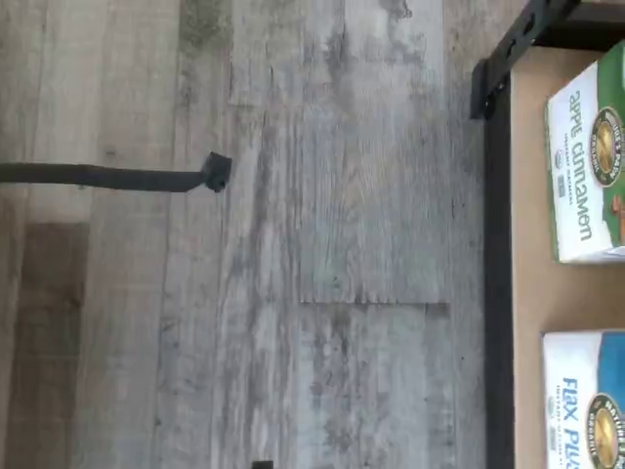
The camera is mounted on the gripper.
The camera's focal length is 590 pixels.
Which one is more in the foreground, the spot at <608, 350> or the spot at <168, 148>?
The spot at <608, 350>.
The spot at <393, 125> is how far from the camera in centimeters?
~54.2cm.
I need to know: is the spot at <362, 425> over 71cm from the camera?
No.
What distance is there between the spot at <266, 35> and the spot at <13, 229> in centimeters?
~28.4cm.
